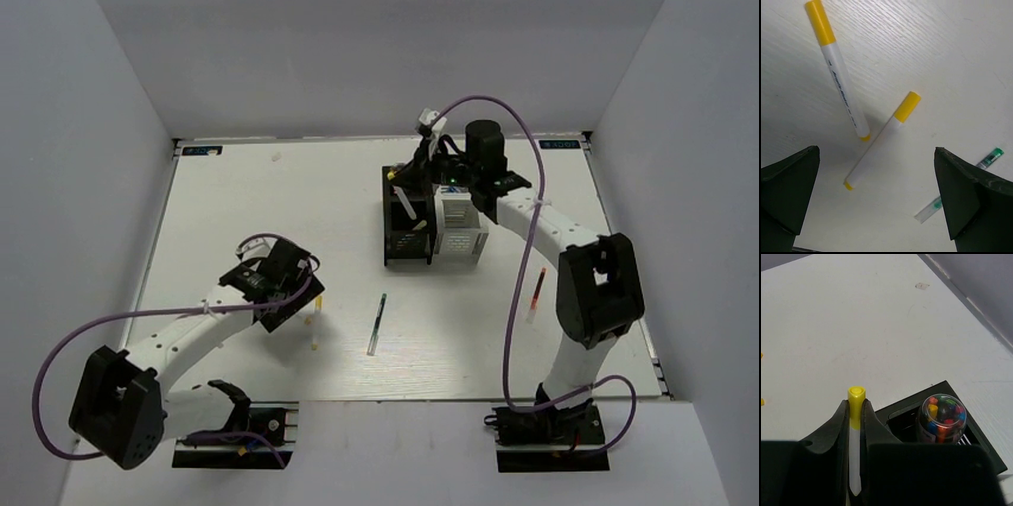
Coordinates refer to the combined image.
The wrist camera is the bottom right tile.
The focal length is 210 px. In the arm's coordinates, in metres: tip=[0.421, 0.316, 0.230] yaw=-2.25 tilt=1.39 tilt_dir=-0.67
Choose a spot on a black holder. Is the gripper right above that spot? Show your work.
Black holder: at (905, 404)
Where the gripper would land: (857, 406)
Gap right in the image ≈ 0.045 m
Gap up in the image ≈ 0.033 m
Image right, in the arm's axes = (cos(yaw), sin(yaw)) = (cos(-2.25), sin(-2.25)) = (-0.628, -0.778)
Image up, in the arm's axes = (-sin(yaw), cos(yaw)) = (0.778, -0.628)
Move = gap right · image right + gap up · image up = 0.045 · (-0.628, -0.778) + 0.033 · (0.778, -0.628) = (-0.003, -0.056) m
Goal = tip + move = (0.421, 0.316) + (-0.003, -0.056) = (0.418, 0.260) m
Length of the move = √((-0.003)² + (-0.056)²) = 0.056 m
Lined up (within 0.02 m)? 0.056 ≥ 0.02, so no
